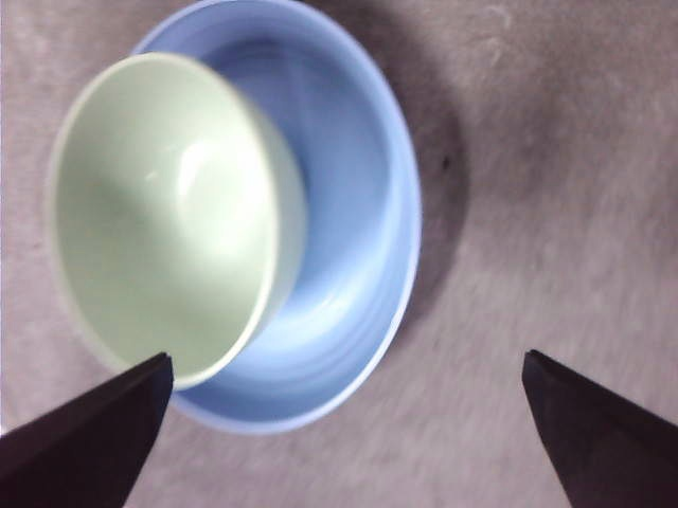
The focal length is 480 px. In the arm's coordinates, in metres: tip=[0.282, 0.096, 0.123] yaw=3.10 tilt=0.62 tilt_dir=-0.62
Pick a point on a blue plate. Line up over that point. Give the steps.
Blue plate: pixel (281, 50)
Spot straight below the gripper: (462, 314)
Gap right in the image ≈ -0.087 m
Gap up in the image ≈ 0.121 m
Image right, in the arm's axes = (cos(yaw), sin(yaw)) = (cos(3.10), sin(3.10)) = (-0.999, 0.042)
Image up, in the arm's axes = (-sin(yaw), cos(yaw)) = (-0.042, -0.999)
Move = gap right * image right + gap up * image up = -0.087 * (-0.999, 0.042) + 0.121 * (-0.042, -0.999) = (0.082, -0.125) m
New position = tip + move = (0.282, 0.096) + (0.082, -0.125) = (0.364, -0.029) m
Length of the move = sqrt(0.082^2 + (-0.125)^2) = 0.149 m
Lined up before the move (within 0.02 m)? 0.149 >= 0.02, so no
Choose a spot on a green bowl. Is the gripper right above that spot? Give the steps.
Green bowl: pixel (177, 206)
Spot straight below the gripper: (462, 314)
Gap right in the image ≈ -0.154 m
Gap up in the image ≈ 0.047 m
Image right, in the arm's axes = (cos(yaw), sin(yaw)) = (cos(3.10), sin(3.10)) = (-0.999, 0.042)
Image up, in the arm's axes = (-sin(yaw), cos(yaw)) = (-0.042, -0.999)
Move = gap right * image right + gap up * image up = -0.154 * (-0.999, 0.042) + 0.047 * (-0.042, -0.999) = (0.152, -0.053) m
New position = tip + move = (0.282, 0.096) + (0.152, -0.053) = (0.434, 0.043) m
Length of the move = sqrt(0.152^2 + (-0.053)^2) = 0.161 m
Lined up (within 0.02 m)? 0.161 >= 0.02, so no
